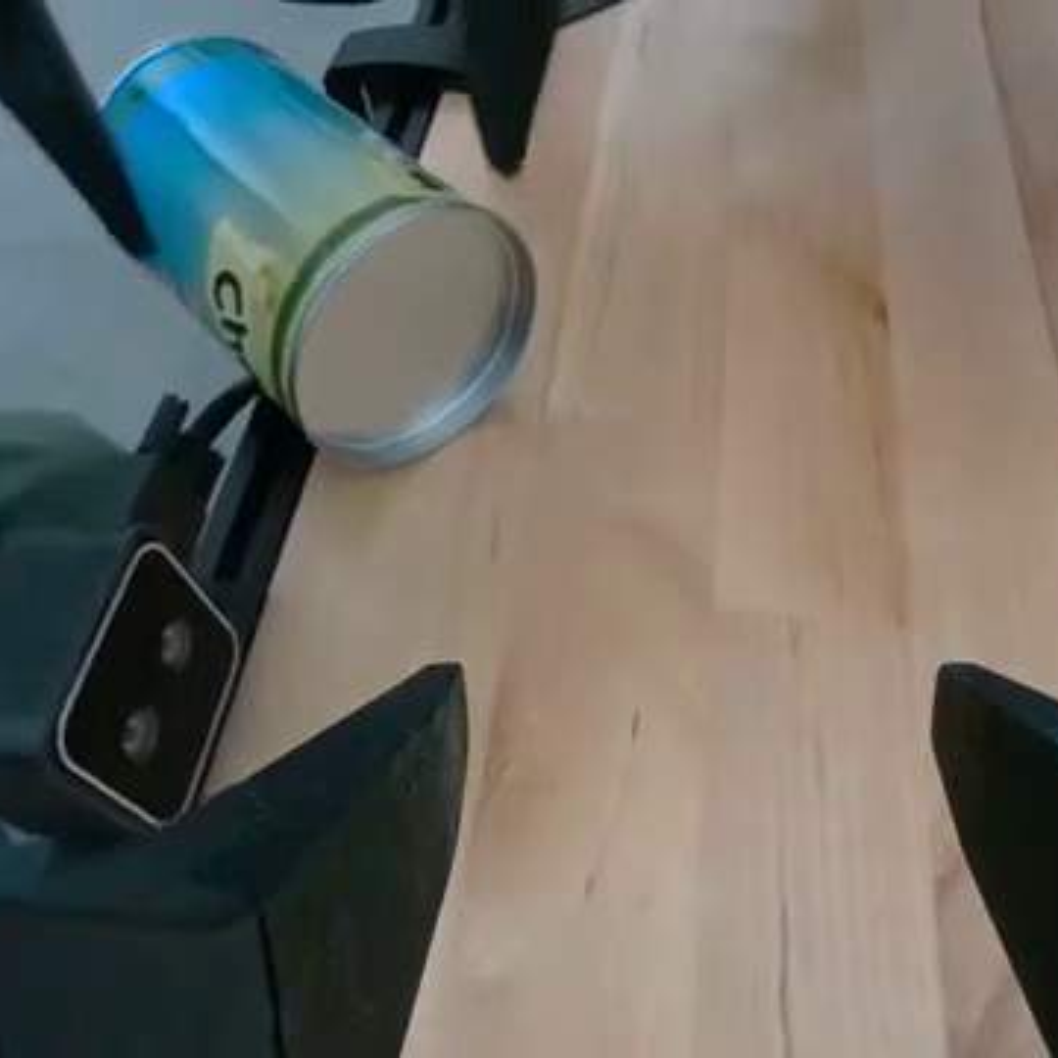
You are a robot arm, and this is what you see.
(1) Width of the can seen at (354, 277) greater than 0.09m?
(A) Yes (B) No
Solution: (B)
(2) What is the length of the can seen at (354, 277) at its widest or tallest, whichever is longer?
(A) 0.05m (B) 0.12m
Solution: (B)
